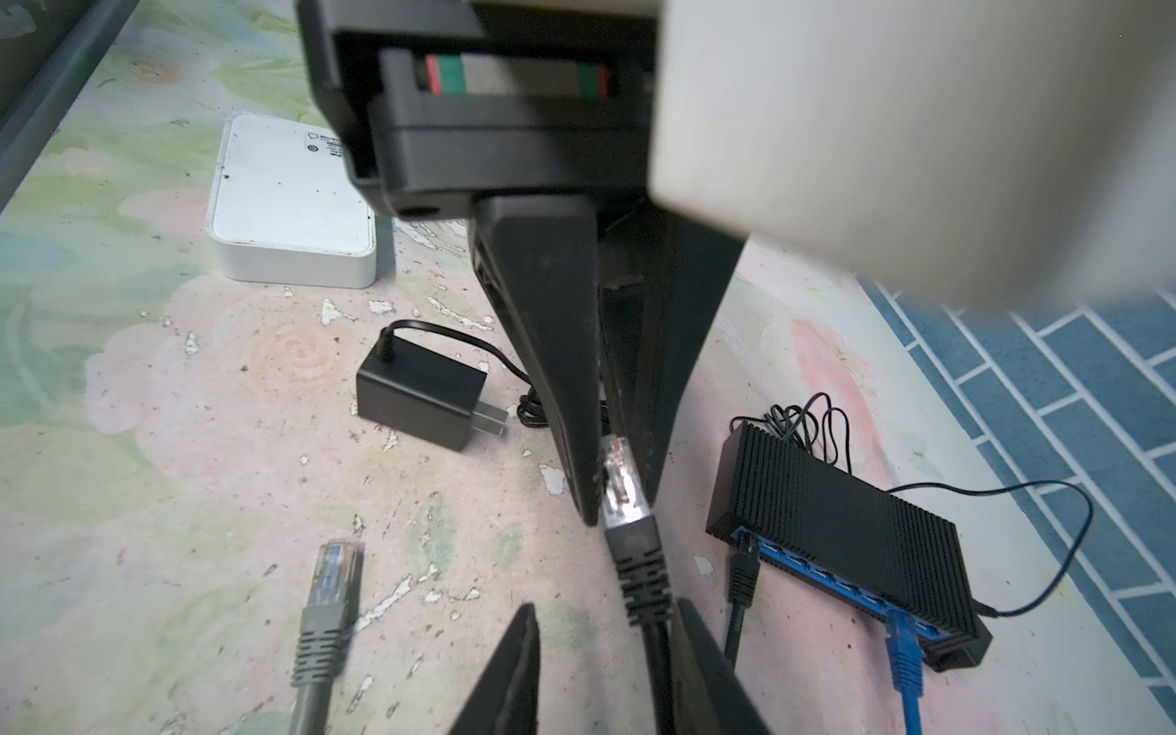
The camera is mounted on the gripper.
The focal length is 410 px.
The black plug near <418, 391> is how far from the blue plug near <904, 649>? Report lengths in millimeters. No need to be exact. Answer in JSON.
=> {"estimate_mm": 264}
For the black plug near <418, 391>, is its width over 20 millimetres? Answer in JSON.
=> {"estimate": true}
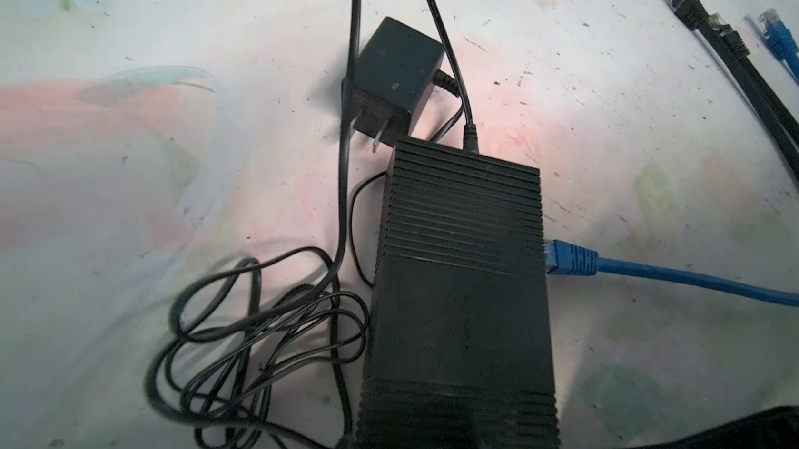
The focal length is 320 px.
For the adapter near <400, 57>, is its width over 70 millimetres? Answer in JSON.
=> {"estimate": false}
